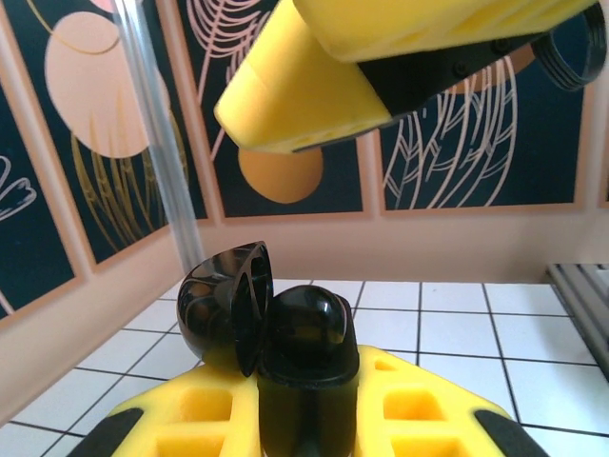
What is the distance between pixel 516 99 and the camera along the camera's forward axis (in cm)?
58.5

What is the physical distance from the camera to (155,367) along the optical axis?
543 millimetres

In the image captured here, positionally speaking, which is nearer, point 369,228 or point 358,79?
point 358,79

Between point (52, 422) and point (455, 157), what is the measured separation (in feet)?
2.313

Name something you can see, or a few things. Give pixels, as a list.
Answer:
- clear corner post [157,124]

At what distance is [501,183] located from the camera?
636 mm

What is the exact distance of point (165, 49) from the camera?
0.732 m

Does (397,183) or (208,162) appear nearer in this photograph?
(397,183)

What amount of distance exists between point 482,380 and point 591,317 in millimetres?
208

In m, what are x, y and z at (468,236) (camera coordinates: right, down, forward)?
(0.303, 0.011, 0.684)

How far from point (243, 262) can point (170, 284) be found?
813 millimetres

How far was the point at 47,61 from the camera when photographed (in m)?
0.579

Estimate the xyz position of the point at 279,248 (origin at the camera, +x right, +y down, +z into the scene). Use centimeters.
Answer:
(-5.0, 4.0, 81.6)

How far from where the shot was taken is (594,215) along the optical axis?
610 mm

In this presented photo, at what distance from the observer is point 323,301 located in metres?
0.079

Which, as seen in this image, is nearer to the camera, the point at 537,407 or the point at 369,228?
the point at 537,407

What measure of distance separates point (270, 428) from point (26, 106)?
25.99 inches

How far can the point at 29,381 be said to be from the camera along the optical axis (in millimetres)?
539
